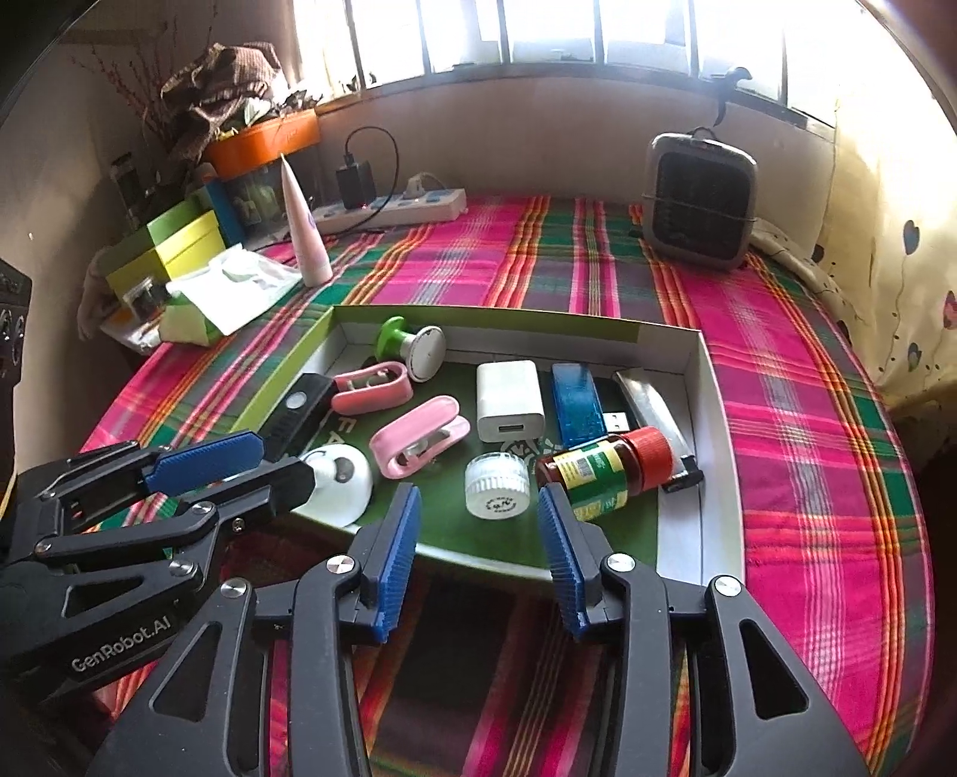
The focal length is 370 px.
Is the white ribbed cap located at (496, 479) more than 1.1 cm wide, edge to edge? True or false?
true
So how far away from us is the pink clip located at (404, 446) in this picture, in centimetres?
16.4
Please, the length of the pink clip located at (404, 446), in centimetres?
4.4
